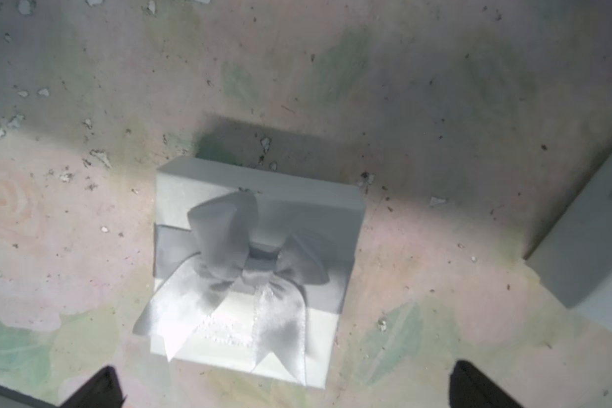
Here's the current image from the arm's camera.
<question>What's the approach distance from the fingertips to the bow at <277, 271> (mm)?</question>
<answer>28 millimeters in the pointing direction.</answer>
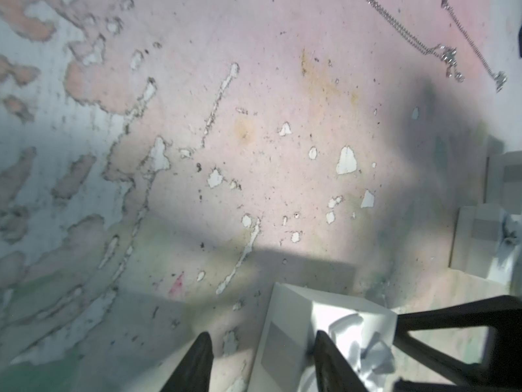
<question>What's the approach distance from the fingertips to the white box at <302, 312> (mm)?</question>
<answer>7 millimeters in the pointing direction.</answer>
